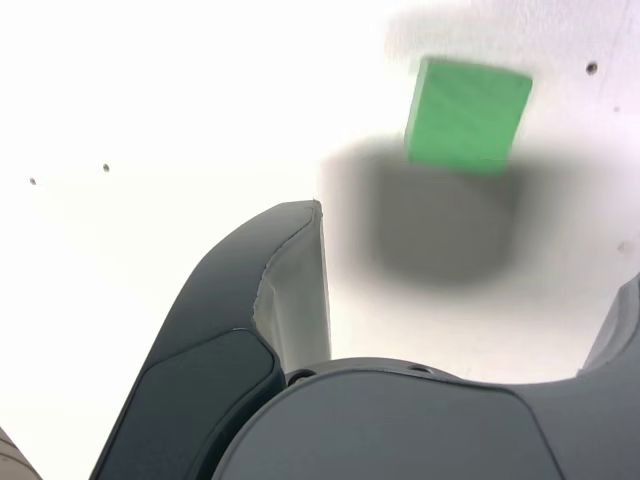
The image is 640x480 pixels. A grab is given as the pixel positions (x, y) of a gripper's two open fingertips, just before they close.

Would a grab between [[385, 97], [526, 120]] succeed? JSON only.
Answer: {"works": true}

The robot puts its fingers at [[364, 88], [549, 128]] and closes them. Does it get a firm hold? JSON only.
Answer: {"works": true}

